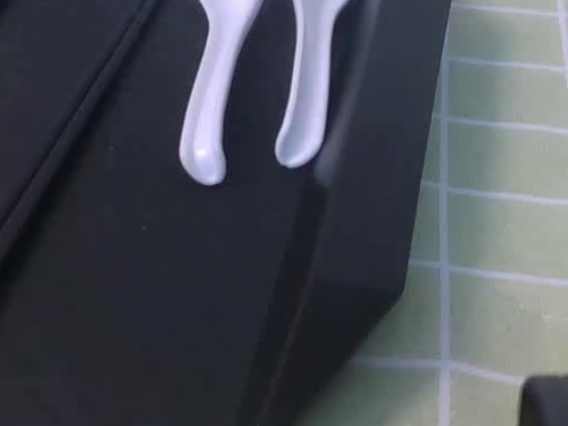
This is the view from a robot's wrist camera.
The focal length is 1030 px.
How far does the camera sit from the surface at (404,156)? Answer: Approx. 33.2 cm.
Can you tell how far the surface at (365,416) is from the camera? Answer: Approx. 28.8 cm.
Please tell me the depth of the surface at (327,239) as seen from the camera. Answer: Approx. 30.4 cm.
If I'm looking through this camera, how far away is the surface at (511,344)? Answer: Approx. 31.0 cm.
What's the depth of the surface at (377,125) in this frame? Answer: Approx. 34.4 cm.
